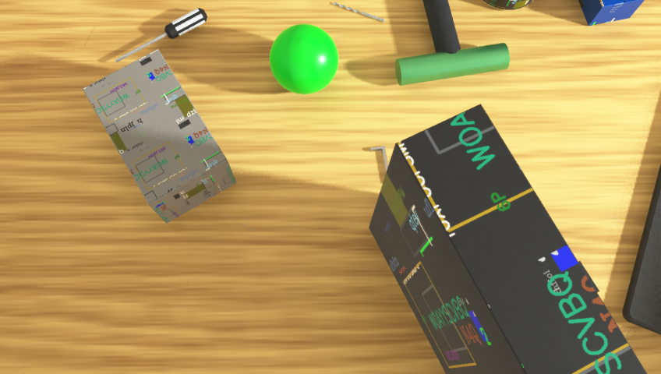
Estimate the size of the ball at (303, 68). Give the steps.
Real size ≈ 6.4 cm
Opposite edges: (303, 24), (303, 93)
Size in pixels = 93 − 24 = 69 px
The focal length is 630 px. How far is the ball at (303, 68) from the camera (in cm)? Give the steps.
Distance from the camera = focal length × real size / size in pixels = 630 × 6.4 / 69 = 58.4 cm
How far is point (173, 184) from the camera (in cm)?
53.4
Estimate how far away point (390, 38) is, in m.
0.654
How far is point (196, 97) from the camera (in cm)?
63.1
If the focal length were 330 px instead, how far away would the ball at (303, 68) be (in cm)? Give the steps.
Distance from the camera = focal length × real size / size in pixels = 330 × 6.4 / 69 = 30.6 cm
